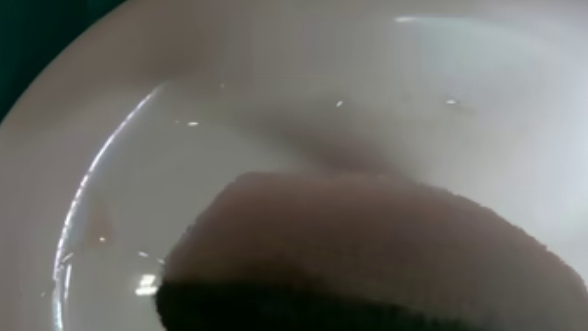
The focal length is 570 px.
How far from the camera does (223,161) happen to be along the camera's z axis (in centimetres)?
12.0

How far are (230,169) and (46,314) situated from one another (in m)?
0.052

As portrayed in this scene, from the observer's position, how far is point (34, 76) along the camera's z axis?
0.375 ft

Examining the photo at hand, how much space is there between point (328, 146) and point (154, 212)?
3.9cm

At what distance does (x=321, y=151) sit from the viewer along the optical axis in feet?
0.393

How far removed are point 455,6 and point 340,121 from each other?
31 mm

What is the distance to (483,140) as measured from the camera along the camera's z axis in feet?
0.387

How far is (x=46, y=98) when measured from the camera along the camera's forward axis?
110 mm

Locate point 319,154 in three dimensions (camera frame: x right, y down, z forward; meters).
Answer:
(0.006, -0.002, 0.120)

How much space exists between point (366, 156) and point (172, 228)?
0.144 feet

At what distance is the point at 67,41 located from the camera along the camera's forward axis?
11.6cm

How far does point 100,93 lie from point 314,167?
0.141 ft

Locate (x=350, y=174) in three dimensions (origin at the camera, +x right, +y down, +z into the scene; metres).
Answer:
(0.012, 0.002, 0.120)

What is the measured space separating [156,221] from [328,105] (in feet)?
0.143

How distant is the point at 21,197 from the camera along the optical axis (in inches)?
4.56

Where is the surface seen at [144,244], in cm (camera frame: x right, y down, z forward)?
(-3.1, 1.7, 12.5)

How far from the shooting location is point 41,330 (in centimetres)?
12.8

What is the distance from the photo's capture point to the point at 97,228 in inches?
4.88
